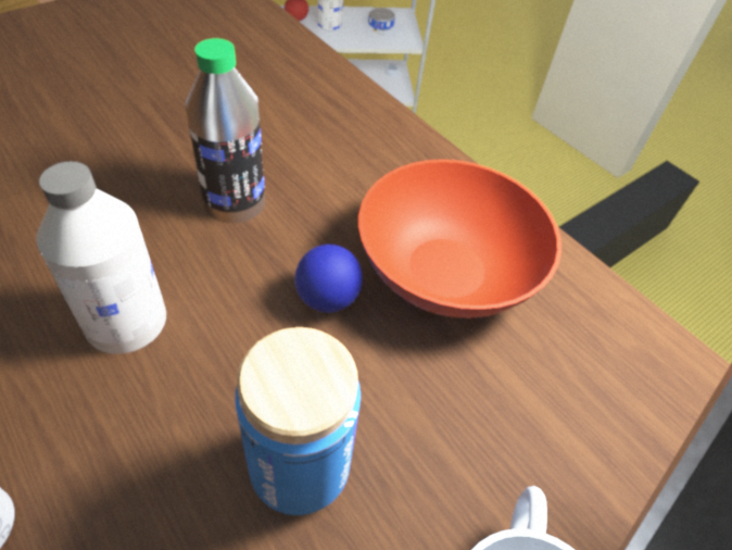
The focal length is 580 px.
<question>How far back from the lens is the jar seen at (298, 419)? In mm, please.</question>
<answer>299</answer>
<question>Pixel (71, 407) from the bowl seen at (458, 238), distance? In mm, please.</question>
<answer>362</answer>
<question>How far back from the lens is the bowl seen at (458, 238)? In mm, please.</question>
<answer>560</answer>
